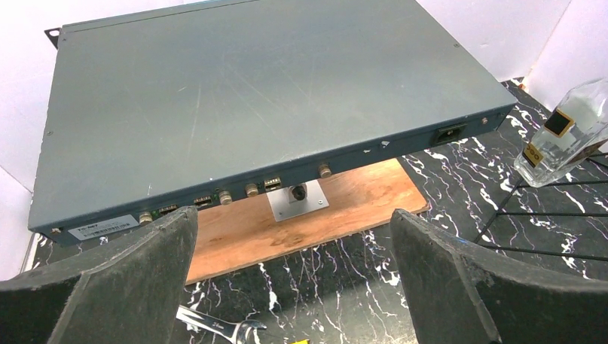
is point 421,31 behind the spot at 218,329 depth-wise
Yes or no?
no
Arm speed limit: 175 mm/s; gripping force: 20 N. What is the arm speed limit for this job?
175 mm/s
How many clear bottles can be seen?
One bottle
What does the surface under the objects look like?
Black marble pattern with white veins
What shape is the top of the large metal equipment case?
It is a flat rectangle.
